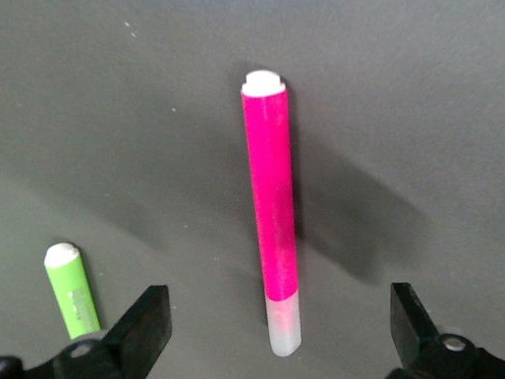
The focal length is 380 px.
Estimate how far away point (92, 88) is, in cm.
15.5
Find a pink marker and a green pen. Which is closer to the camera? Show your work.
Pink marker: pixel (271, 220), depth ≈ 14.7 cm
Green pen: pixel (73, 290), depth ≈ 20.4 cm
Comparison: 14.7 < 20.4
Closer: pink marker
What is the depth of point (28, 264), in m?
0.217
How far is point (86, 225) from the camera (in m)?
0.192
